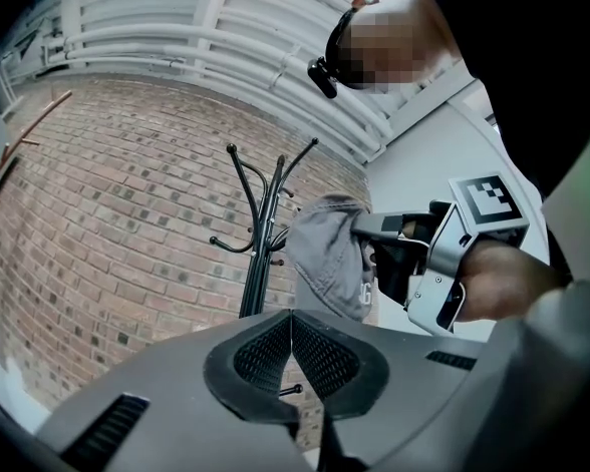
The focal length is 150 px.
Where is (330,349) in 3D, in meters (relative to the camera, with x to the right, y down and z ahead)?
(0.019, 0.059, 0.067)

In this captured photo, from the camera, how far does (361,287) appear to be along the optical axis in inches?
6.49

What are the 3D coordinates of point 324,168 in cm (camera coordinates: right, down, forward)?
(22.8, -51.5, 109.5)

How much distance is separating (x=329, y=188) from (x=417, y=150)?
942 millimetres

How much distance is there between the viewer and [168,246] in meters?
0.456

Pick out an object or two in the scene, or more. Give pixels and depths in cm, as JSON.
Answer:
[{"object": "cap", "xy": [335, 252], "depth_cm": 17.7}]

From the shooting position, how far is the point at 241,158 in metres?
0.737

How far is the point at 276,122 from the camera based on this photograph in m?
1.011

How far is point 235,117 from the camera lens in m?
0.817

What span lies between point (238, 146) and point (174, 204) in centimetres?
48.6

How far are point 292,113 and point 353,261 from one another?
4.373ft

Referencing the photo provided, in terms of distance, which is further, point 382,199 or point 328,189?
point 382,199

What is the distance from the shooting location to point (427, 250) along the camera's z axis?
0.383ft

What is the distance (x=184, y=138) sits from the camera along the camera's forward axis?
0.596 meters

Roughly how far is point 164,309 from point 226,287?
0.783 feet

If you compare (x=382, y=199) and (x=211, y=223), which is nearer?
(x=211, y=223)

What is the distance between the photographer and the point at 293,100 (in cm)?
90.9

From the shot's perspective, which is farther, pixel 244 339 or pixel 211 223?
pixel 211 223
